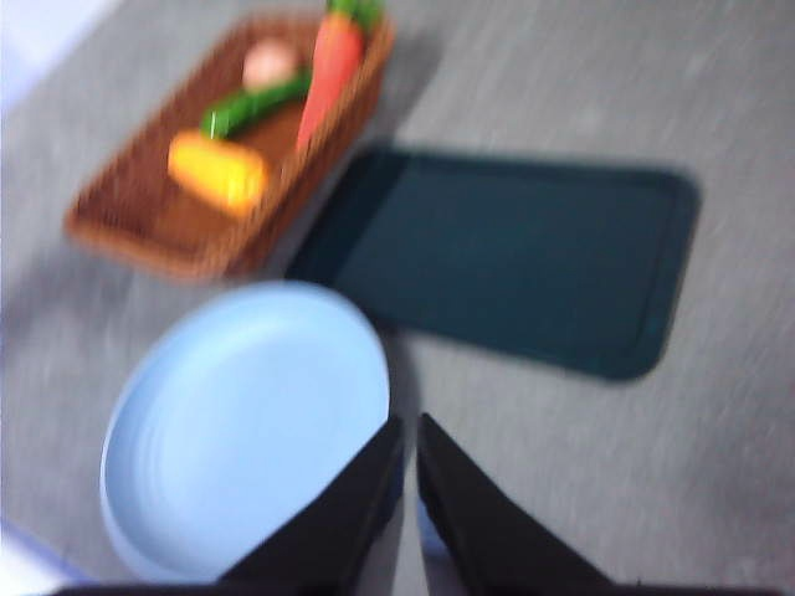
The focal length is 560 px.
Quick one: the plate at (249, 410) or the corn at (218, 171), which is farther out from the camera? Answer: the corn
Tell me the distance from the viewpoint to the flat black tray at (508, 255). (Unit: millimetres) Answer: about 380 mm
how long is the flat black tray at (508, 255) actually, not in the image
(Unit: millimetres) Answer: about 269 mm
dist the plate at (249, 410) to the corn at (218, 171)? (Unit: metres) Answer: about 0.200 m
